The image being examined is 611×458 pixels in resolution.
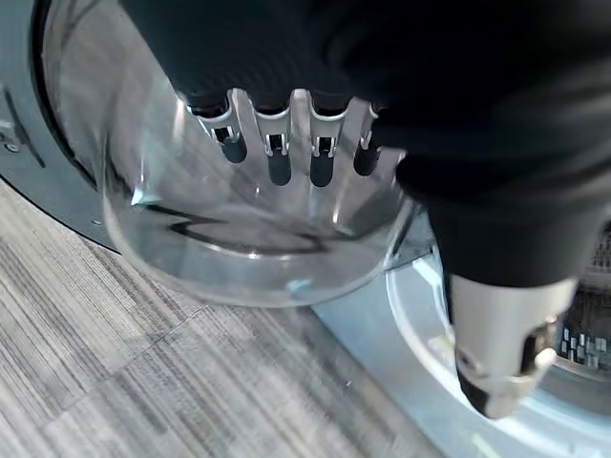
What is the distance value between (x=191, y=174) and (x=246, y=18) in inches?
8.76

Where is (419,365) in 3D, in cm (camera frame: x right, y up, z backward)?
(17.3, -19.4, -48.3)

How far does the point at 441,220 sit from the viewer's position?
0.223ft

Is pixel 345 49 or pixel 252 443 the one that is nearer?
pixel 345 49

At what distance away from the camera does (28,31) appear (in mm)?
180

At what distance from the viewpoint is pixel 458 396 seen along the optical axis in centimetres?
44.9

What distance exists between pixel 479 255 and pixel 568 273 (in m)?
0.018

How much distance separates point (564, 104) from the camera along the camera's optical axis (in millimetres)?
49

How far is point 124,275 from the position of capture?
58.9cm

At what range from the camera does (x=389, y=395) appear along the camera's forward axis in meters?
0.594

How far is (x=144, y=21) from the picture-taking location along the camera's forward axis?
67mm

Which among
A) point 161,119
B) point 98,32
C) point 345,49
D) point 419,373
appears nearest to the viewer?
point 345,49

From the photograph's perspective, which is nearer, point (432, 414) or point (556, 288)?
point (556, 288)

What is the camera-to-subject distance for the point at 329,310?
2.004ft

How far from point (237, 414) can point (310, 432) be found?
0.473 ft

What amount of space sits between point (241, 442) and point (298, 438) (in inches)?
4.13

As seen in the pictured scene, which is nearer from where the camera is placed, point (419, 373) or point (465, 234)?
point (465, 234)

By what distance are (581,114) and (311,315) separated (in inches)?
26.09

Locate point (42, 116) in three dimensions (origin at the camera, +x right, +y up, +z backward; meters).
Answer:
(-0.205, 0.098, -0.226)

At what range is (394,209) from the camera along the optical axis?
0.990ft

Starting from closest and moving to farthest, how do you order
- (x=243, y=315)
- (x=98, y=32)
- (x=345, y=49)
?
(x=345, y=49) → (x=98, y=32) → (x=243, y=315)

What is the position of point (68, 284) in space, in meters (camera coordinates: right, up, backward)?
(-0.446, -0.072, -0.547)

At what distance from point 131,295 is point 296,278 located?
429mm
